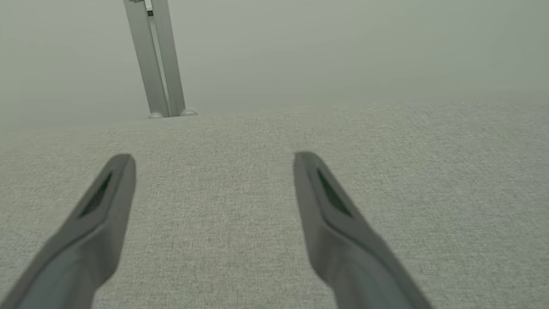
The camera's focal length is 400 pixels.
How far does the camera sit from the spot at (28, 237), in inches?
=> Its depth is about 11.5 inches.
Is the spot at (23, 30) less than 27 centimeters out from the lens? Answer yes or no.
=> no
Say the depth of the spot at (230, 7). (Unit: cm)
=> Its depth is about 69.9 centimeters.
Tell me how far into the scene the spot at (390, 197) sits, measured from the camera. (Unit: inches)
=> I'd estimate 13.0 inches.
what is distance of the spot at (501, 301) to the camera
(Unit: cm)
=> Looks like 25.6 centimeters.
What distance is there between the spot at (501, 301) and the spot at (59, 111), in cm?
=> About 79.7 centimeters.
